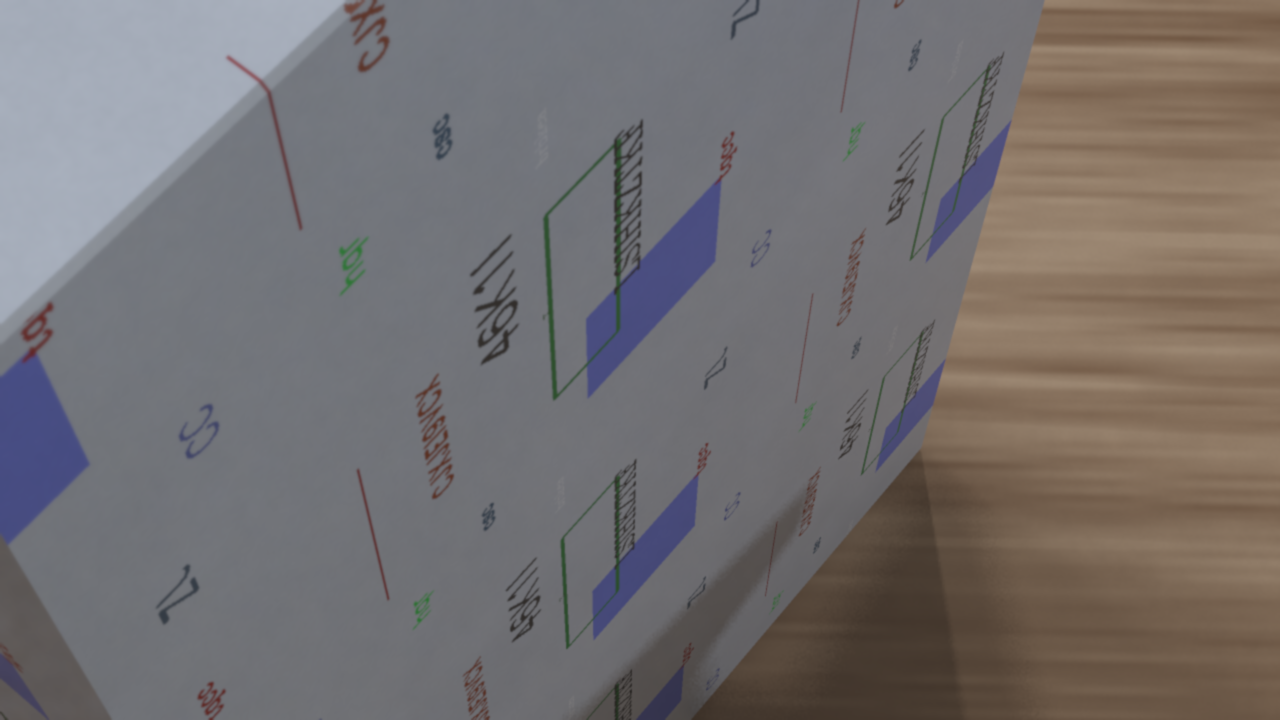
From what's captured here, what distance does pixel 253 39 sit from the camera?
0.618ft

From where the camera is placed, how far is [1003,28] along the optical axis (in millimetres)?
361

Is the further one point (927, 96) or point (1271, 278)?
point (1271, 278)

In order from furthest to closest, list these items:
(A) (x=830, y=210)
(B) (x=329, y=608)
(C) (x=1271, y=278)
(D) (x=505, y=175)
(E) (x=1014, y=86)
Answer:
(C) (x=1271, y=278)
(E) (x=1014, y=86)
(A) (x=830, y=210)
(B) (x=329, y=608)
(D) (x=505, y=175)

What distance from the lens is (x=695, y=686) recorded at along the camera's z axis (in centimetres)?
47.5

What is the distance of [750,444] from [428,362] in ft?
0.477

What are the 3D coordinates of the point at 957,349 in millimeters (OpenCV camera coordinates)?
(70, -2, 532)

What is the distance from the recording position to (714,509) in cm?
39.6

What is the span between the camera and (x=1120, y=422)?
0.524 m

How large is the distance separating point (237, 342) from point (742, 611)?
0.881ft

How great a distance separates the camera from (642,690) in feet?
1.430

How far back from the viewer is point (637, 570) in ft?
1.241

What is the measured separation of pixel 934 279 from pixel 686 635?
7.9 centimetres

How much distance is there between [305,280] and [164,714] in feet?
0.197

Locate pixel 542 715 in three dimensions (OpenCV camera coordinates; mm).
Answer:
(-16, 57, 385)

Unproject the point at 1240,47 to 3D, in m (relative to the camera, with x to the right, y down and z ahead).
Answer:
(0.142, -0.074, 0.568)

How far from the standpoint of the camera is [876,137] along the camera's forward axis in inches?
13.36

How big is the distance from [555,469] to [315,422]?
0.078 meters

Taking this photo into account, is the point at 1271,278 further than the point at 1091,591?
Yes

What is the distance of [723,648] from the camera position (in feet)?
1.557

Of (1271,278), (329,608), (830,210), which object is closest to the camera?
(329,608)

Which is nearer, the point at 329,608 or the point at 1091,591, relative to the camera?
the point at 329,608

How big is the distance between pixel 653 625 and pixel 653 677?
0.029 metres
